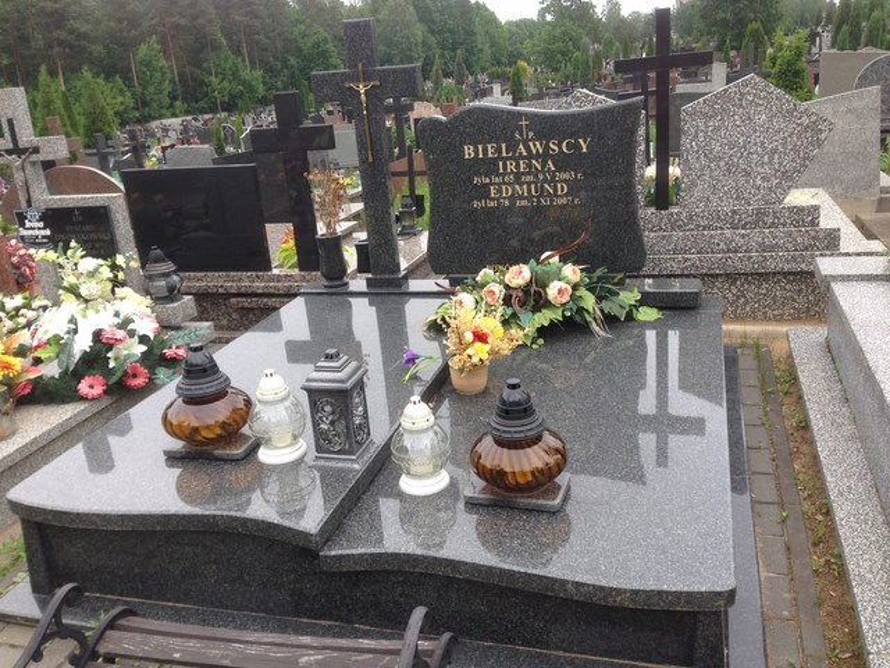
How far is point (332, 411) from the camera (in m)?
2.246
